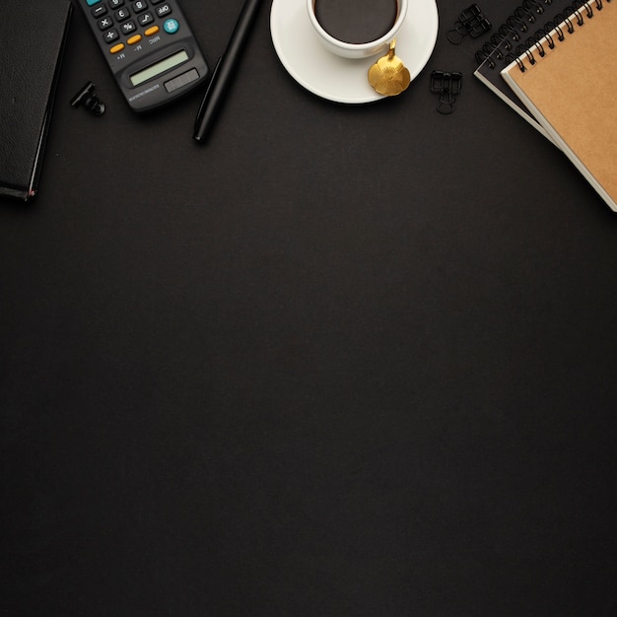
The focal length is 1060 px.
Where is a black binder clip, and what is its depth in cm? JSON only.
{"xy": [445, 89], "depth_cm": 75.3}
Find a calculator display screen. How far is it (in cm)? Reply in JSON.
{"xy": [159, 68], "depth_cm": 74.8}
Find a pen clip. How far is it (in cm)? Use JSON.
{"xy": [206, 95], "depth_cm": 74.9}
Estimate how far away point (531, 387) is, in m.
0.765
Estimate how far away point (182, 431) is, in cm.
76.5
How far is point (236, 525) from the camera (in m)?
0.764
